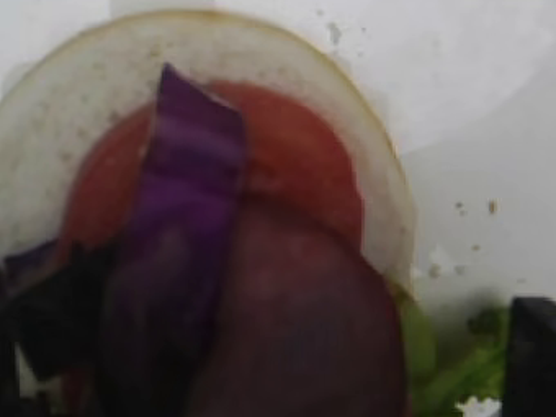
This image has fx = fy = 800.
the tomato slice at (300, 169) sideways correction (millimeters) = right 7
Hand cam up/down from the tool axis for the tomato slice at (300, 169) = up
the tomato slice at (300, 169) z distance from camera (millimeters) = 148
